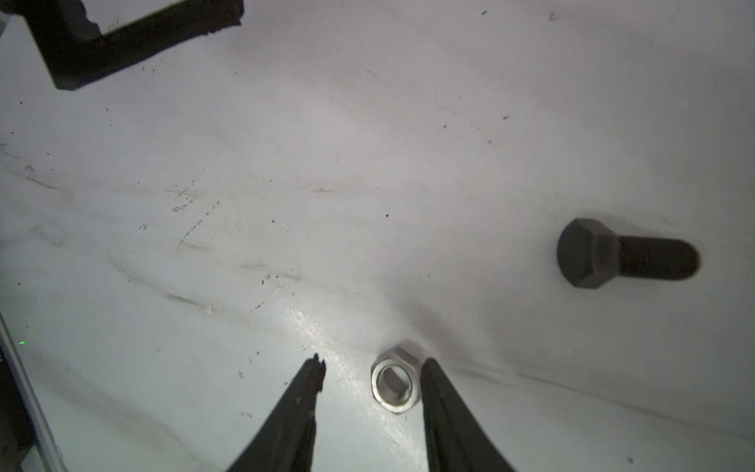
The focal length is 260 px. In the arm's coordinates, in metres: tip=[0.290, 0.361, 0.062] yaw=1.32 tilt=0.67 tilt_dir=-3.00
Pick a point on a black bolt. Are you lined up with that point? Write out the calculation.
Black bolt: pixel (626, 252)
Going straight down, the gripper lands at: (391, 338)
Offset right in the image ~ 0.095 m
Offset up in the image ~ 0.041 m
Image right, in the arm's axes = (cos(yaw), sin(yaw)) = (cos(1.32), sin(1.32)) = (0.248, 0.969)
Image up, in the arm's axes = (-sin(yaw), cos(yaw)) = (-0.969, 0.248)
Move = offset right * image right + offset up * image up = 0.095 * (0.248, 0.969) + 0.041 * (-0.969, 0.248) = (-0.016, 0.102) m
Goal = tip + move = (0.290, 0.361) + (-0.016, 0.102) = (0.274, 0.463) m
Length of the move = sqrt((-0.016)**2 + 0.102**2) = 0.103 m
Lined up (within 0.02 m)? 0.103 >= 0.02, so no
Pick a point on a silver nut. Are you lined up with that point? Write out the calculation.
Silver nut: pixel (396, 382)
Going straight down, the gripper lands at: (391, 338)
Offset right in the image ~ 0.002 m
Offset up in the image ~ -0.018 m
Image right, in the arm's axes = (cos(yaw), sin(yaw)) = (cos(1.32), sin(1.32)) = (0.248, 0.969)
Image up, in the arm's axes = (-sin(yaw), cos(yaw)) = (-0.969, 0.248)
Move = offset right * image right + offset up * image up = 0.002 * (0.248, 0.969) + (-0.018) * (-0.969, 0.248) = (0.018, -0.003) m
Goal = tip + move = (0.290, 0.361) + (0.018, -0.003) = (0.308, 0.358) m
Length of the move = sqrt(0.018**2 + (-0.003)**2) = 0.018 m
Lined up (within 0.02 m)? 0.018 < 0.02, so yes
